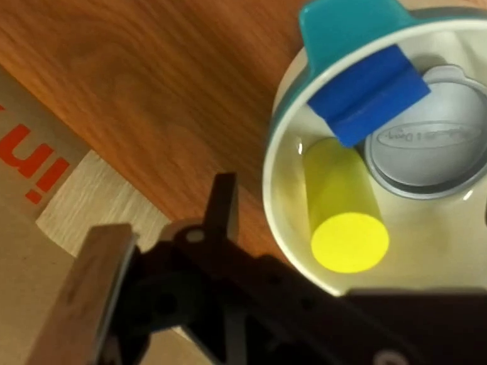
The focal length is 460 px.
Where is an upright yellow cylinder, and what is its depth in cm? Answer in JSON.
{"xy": [342, 195], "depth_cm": 17.9}
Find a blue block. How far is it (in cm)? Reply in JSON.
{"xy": [371, 95], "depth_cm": 17.0}
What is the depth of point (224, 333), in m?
0.10
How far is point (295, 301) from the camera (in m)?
0.09
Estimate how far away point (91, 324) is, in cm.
8.5
